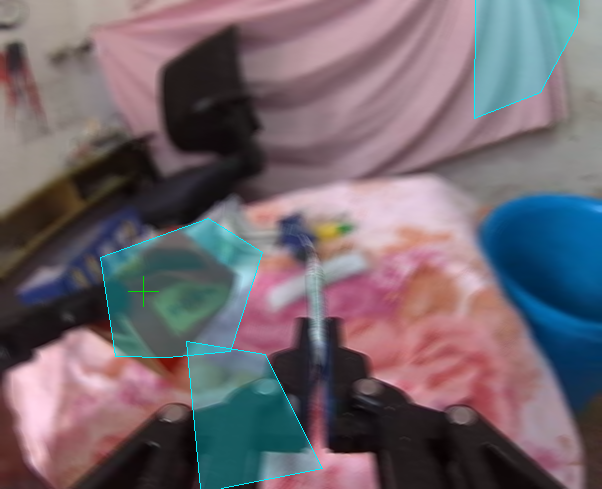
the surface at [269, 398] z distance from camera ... 7.4 cm
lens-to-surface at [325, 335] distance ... 11.0 cm
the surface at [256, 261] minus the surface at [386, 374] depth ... 15.1 cm
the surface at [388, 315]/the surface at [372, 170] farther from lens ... The surface at [372, 170]
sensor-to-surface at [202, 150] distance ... 109.9 cm
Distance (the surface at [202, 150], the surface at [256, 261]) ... 96.2 cm
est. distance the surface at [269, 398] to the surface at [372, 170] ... 106.0 cm
